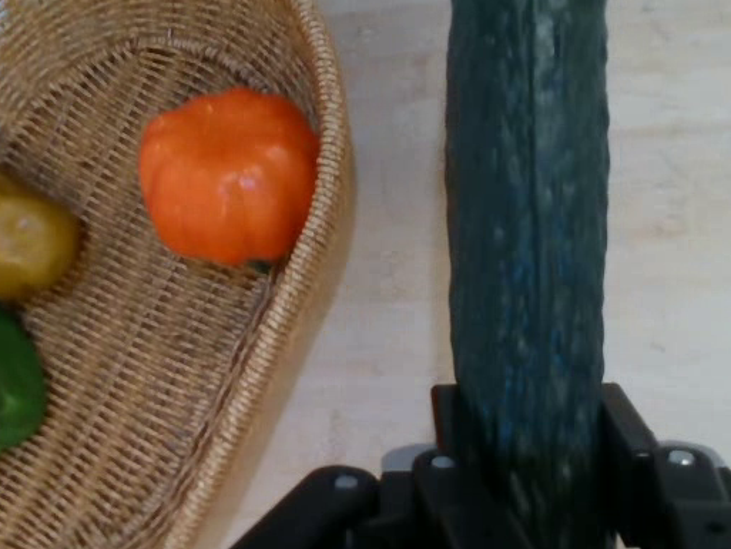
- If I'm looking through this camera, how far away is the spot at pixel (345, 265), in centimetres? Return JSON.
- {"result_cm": 39.9}
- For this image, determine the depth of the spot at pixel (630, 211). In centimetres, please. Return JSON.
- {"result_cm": 36.7}
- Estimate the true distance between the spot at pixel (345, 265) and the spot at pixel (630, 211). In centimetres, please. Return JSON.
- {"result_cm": 12.8}
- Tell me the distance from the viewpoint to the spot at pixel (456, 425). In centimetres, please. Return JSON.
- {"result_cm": 15.7}
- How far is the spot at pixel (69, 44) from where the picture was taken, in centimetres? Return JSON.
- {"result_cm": 45.7}
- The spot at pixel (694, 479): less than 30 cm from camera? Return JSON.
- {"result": true}
